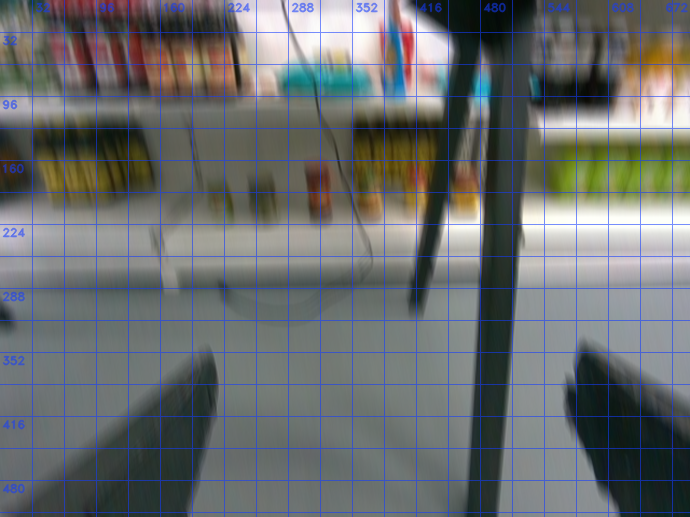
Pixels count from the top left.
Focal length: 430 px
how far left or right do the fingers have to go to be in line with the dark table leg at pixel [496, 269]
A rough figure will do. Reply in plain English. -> Looks like 15 cm right.
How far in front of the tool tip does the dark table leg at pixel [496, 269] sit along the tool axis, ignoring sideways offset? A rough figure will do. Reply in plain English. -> Around 36 cm to go.
